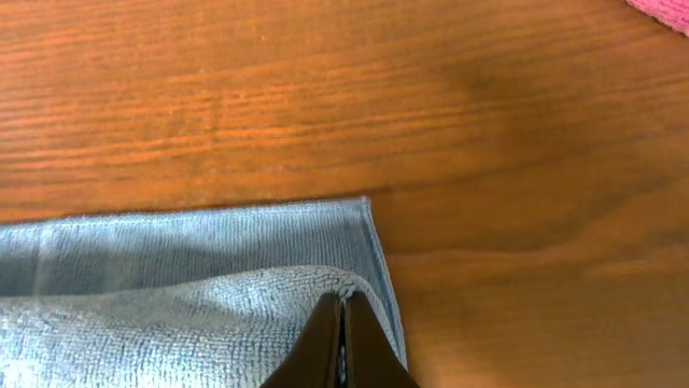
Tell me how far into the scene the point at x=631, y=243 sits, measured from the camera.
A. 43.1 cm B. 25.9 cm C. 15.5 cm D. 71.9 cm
C.
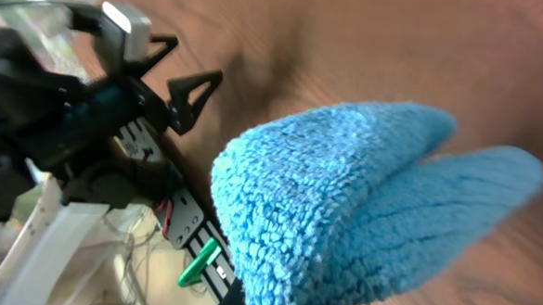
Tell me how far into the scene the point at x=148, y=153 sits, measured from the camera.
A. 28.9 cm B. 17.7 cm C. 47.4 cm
C.
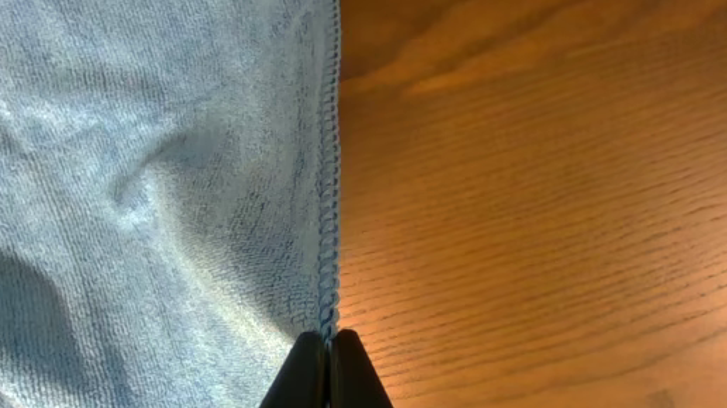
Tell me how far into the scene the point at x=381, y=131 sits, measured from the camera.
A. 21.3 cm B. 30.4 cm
A.
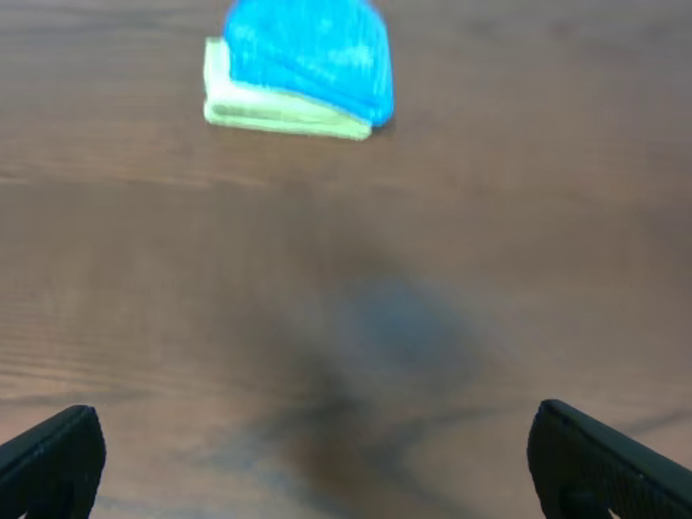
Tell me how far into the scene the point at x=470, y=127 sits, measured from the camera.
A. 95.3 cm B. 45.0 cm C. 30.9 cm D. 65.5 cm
B.
